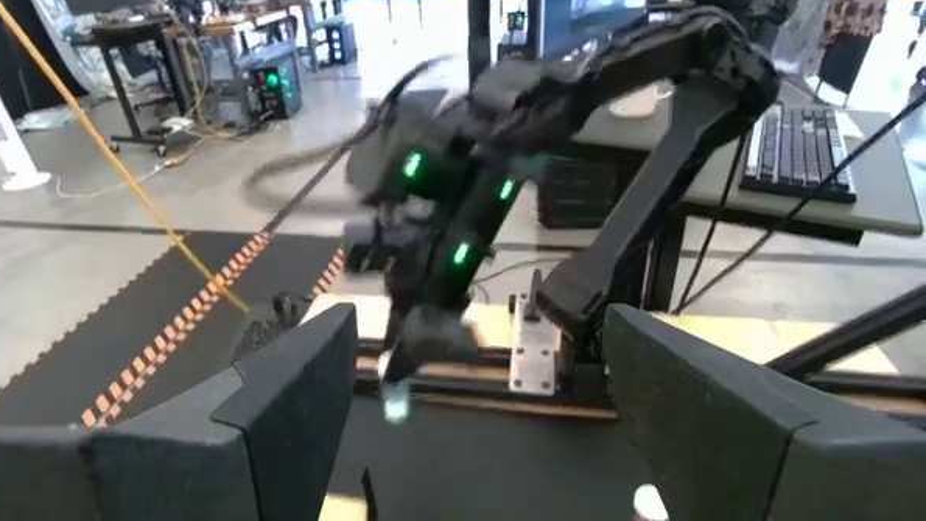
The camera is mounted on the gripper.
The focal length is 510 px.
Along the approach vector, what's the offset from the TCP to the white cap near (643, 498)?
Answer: 8.6 in
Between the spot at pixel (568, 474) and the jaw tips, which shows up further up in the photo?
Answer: the jaw tips
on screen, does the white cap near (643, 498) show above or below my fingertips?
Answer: below
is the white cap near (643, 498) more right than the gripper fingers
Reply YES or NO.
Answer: YES
